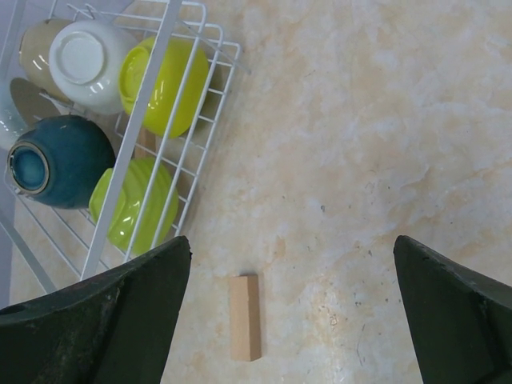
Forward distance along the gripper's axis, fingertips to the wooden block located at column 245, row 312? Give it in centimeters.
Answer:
I'd say 4.1 cm.
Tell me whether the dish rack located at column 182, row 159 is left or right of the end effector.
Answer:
That's left.
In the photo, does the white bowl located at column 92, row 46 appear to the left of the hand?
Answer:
Yes.
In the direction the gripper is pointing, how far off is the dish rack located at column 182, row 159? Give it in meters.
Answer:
About 0.169 m.
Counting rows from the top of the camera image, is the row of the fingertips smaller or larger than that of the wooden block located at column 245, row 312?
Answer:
The row number is smaller for the fingertips.
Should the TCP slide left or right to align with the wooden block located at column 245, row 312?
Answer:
Left, as far as I can tell.
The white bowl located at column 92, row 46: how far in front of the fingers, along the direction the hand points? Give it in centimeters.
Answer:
Approximately 29.8 cm.
